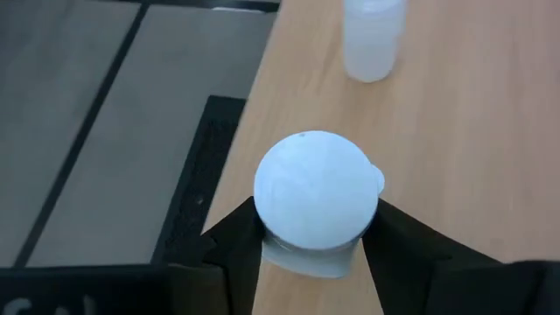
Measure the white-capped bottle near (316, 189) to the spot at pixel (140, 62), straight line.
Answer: 1.616m
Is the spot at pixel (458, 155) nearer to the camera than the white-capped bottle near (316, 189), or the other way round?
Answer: The white-capped bottle near (316, 189)
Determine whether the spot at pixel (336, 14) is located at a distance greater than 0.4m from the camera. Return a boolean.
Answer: False
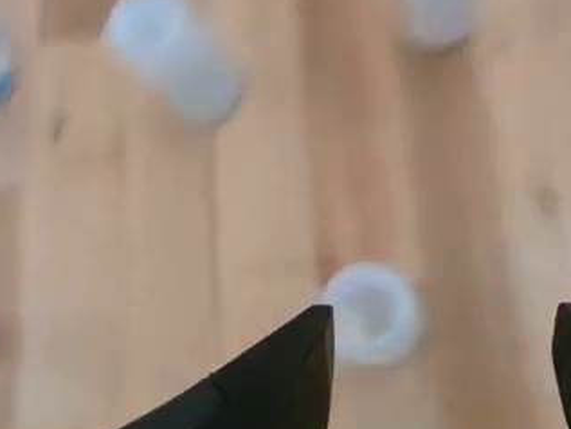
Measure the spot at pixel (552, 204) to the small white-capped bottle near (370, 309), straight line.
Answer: 0.089m
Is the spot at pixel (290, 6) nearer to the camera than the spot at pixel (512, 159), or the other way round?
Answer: The spot at pixel (512, 159)
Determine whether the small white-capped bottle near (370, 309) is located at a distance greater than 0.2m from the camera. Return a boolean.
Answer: True
